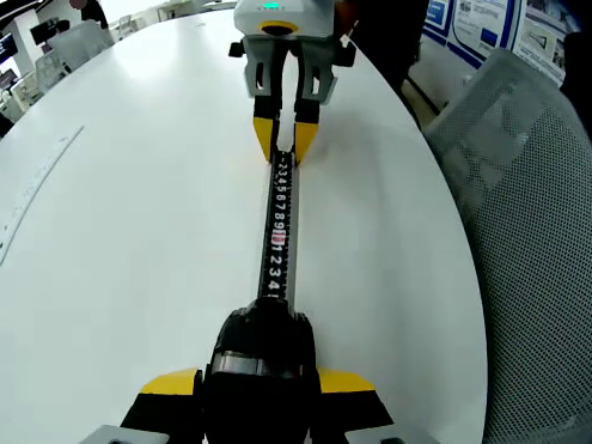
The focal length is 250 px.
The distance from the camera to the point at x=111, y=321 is 157 mm.
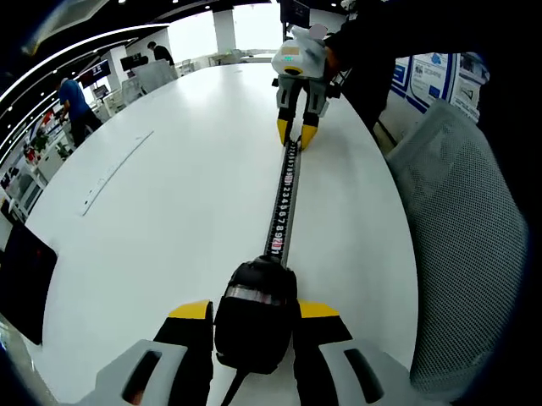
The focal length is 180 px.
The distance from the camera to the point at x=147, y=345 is 48 mm.
